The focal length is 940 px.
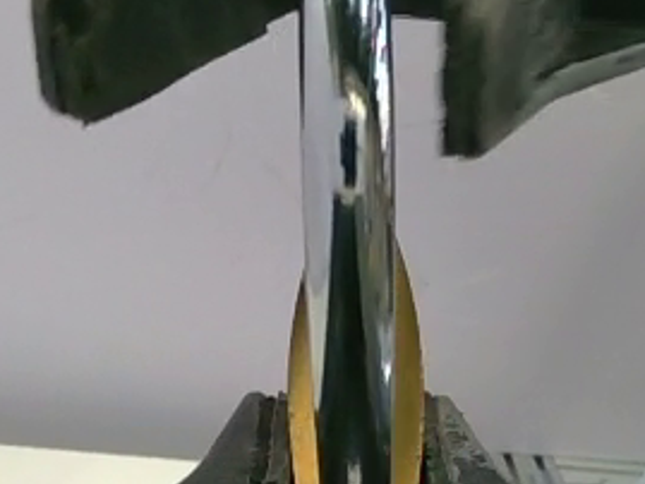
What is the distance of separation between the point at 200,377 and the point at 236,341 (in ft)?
0.156

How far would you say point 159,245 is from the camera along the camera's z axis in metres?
0.774

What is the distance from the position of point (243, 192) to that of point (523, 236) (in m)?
0.235

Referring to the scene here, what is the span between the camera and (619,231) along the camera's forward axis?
2.570 feet

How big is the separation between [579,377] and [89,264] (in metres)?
0.440

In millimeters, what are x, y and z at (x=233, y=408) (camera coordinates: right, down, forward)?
(-78, 149, 834)

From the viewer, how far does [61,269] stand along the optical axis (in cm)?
77.9

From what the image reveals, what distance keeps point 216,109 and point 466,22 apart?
25.14 inches

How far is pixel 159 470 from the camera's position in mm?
772

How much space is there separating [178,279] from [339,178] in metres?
0.710

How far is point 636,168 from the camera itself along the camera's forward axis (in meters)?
0.763

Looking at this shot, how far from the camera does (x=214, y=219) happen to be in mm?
767

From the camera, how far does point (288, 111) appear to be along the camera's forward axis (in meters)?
0.736

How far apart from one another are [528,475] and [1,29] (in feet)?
1.887

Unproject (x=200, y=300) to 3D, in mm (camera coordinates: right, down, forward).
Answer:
(-102, 50, 793)

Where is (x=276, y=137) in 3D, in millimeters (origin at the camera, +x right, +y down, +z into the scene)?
(-35, -80, 743)

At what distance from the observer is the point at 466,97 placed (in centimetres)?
10.9

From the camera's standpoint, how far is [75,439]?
32.97 inches
